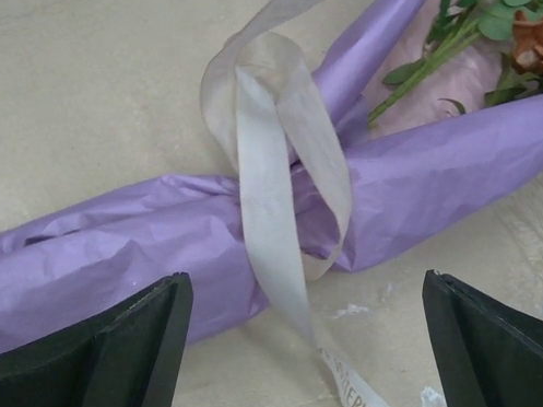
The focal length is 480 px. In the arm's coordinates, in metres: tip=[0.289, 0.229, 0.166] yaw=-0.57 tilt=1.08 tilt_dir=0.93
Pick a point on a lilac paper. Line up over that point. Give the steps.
Lilac paper: at (61, 266)
Where the gripper would land: (287, 285)
Offset right in the image ≈ -0.090 m
Offset up in the image ≈ 0.004 m
Image right, in the arm's axes = (cos(yaw), sin(yaw)) = (cos(-0.57), sin(-0.57)) = (0.842, -0.540)
Image up, in the arm's axes = (-sin(yaw), cos(yaw)) = (0.540, 0.842)
Move = offset right × image right + offset up × image up = -0.090 × (0.842, -0.540) + 0.004 × (0.540, 0.842) = (-0.074, 0.052) m
Goal = tip + move = (0.289, 0.229) + (-0.074, 0.052) = (0.215, 0.281) m
Length of the move = √((-0.074)² + 0.052²) = 0.090 m
Lined up already (within 0.02 m)? 0.090 ≥ 0.02, so no
